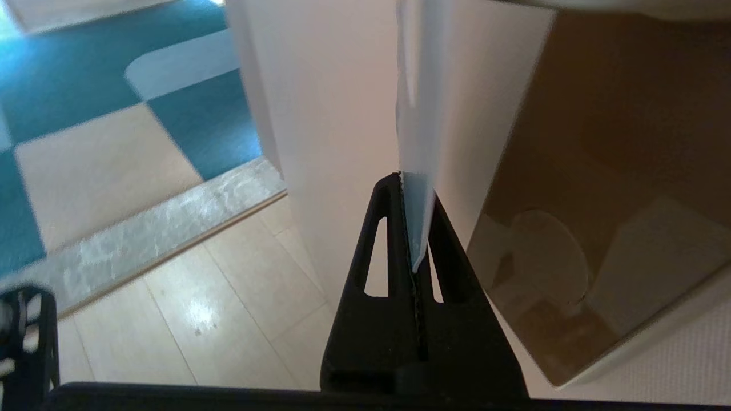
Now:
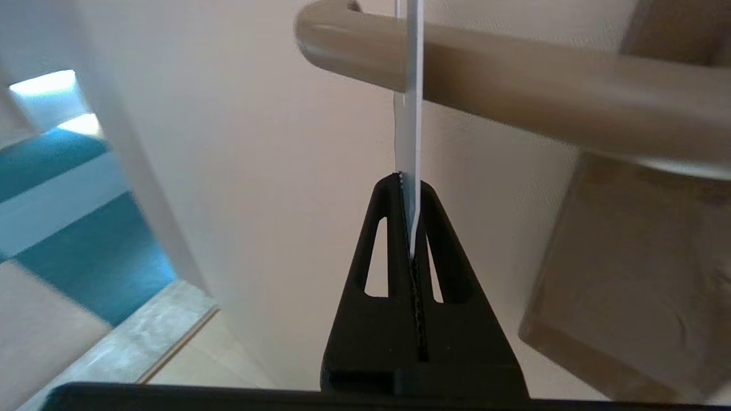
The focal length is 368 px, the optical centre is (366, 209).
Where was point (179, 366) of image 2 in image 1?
[245, 228]
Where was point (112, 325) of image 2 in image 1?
[203, 179]
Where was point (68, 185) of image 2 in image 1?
[198, 49]
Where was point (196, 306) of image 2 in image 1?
[270, 185]
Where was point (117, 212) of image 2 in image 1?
[230, 84]
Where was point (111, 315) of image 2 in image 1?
[204, 170]
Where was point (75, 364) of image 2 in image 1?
[172, 200]
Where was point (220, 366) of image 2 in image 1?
[276, 240]
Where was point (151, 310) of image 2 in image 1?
[235, 177]
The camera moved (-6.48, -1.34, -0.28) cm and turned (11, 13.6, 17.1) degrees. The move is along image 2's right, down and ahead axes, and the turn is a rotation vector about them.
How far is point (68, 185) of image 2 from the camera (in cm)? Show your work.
Same point in image 1: (198, 49)
Lens distortion: small
Without the rotation = (198, 49) rotated by (-11, -13.6, -17.1) degrees = (55, 183)
Disparity in x = 55 - 68 = -13 px
Pixels from centre = 55 - 366 = -311 px
Depth = (focal length × move right - pixels from centre × move ahead) / disparity = (368 × (-6.48) - (-311) × (-0.28)) / (-13) = (-2384.64 - 87.08) / (-13) = -2471.72 / (-13) = 190.1 cm
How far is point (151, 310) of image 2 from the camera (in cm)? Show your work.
Same point in image 1: (235, 177)
Lens distortion: small
Without the rotation = (235, 177) rotated by (-11, -13.6, -17.1) degrees = (131, 308)
Disparity in x = 131 - 151 = -20 px
Pixels from centre = 131 - 366 = -235 px
Depth = (focal length × move right - pixels from centre × move ahead) / disparity = (368 × (-6.48) - (-235) × (-0.28)) / (-20) = (-2384.64 - 65.8) / (-20) = -2450.44 / (-20) = 122.5 cm
